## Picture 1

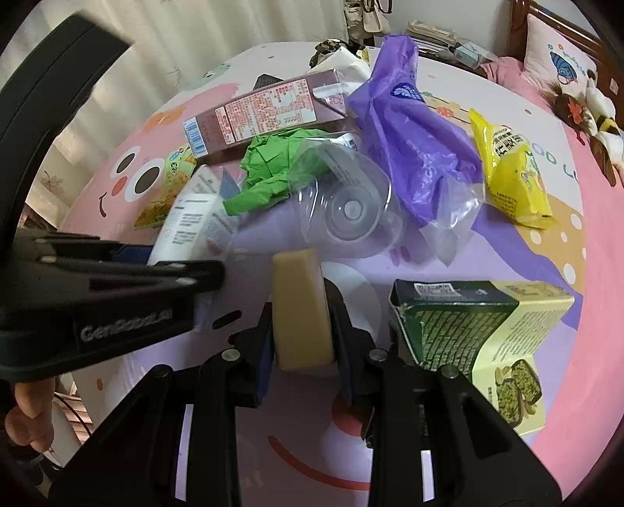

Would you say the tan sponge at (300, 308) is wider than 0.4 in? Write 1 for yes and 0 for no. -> 1
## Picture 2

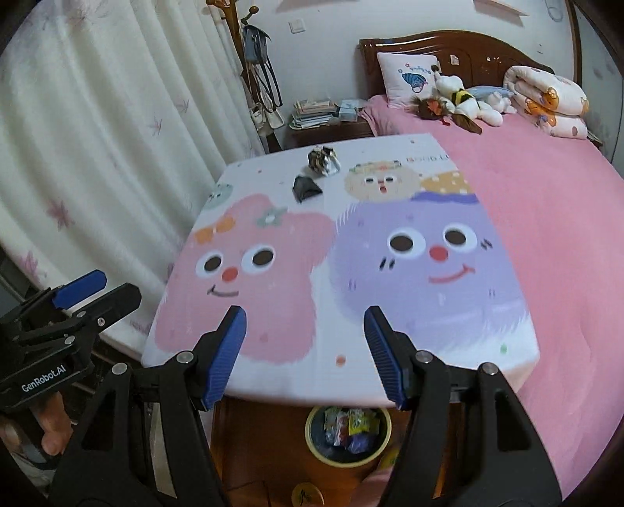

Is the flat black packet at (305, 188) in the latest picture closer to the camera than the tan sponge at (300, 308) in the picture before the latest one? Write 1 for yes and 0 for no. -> 0
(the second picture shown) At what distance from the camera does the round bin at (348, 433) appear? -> 24.7 in
